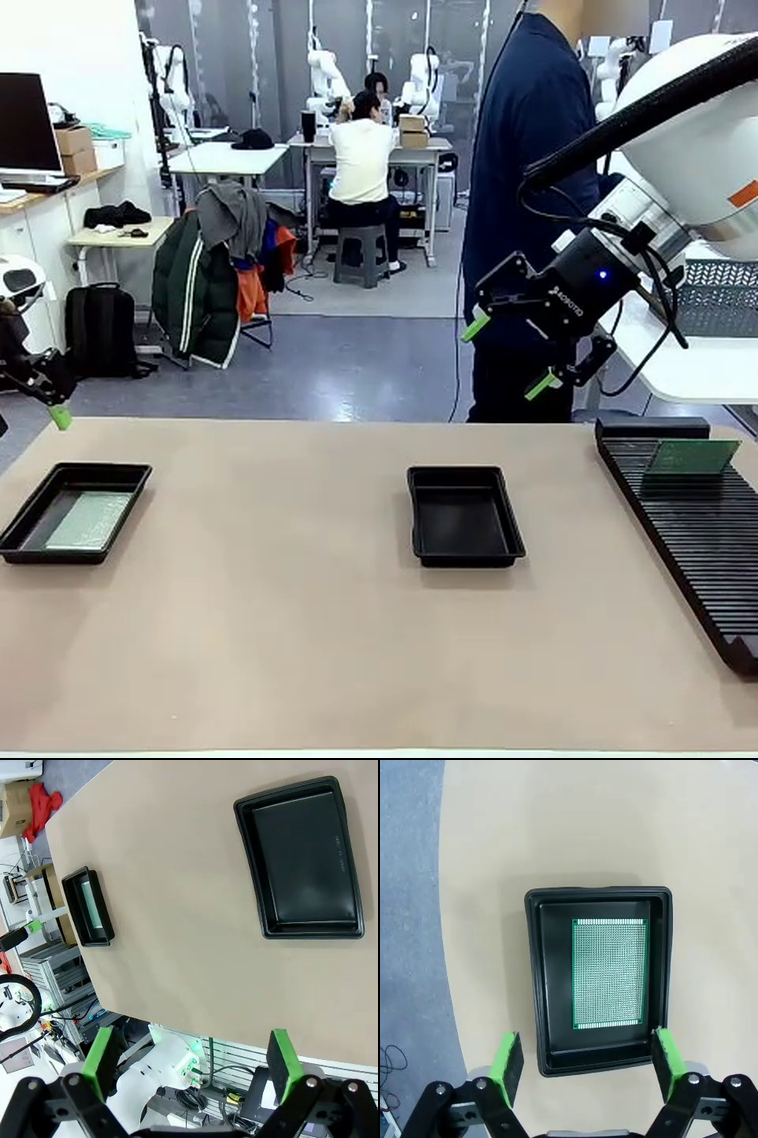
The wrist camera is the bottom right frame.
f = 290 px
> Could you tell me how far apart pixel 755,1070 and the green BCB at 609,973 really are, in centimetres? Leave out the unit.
31.4
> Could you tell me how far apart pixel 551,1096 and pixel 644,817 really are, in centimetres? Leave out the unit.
34.2
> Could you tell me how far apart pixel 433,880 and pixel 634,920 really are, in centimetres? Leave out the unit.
103.9
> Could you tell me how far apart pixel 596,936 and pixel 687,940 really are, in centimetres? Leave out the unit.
10.7
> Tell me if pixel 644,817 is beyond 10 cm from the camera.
yes
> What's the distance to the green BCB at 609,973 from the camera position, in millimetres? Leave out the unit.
294
